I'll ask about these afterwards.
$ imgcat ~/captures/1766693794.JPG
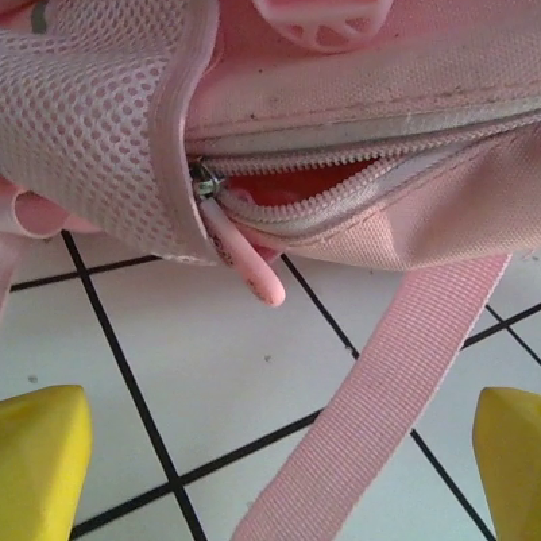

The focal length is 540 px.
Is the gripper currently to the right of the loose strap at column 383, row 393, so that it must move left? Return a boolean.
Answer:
False
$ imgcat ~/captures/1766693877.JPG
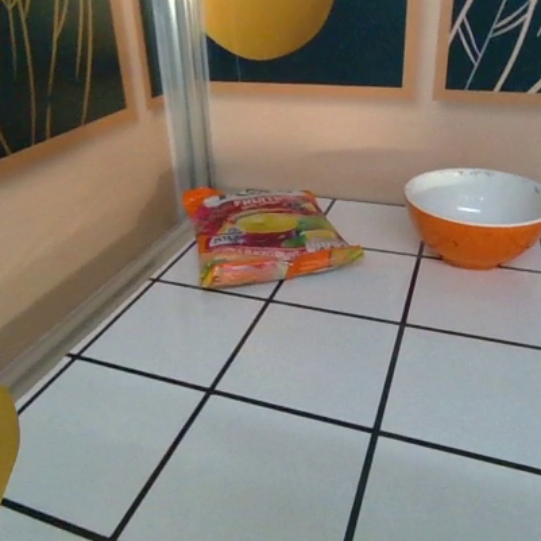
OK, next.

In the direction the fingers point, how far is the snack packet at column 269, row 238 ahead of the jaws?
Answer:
About 0.312 meters, forward only.
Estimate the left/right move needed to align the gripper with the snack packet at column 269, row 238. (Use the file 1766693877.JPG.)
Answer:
I'd say 0.006 meters left.
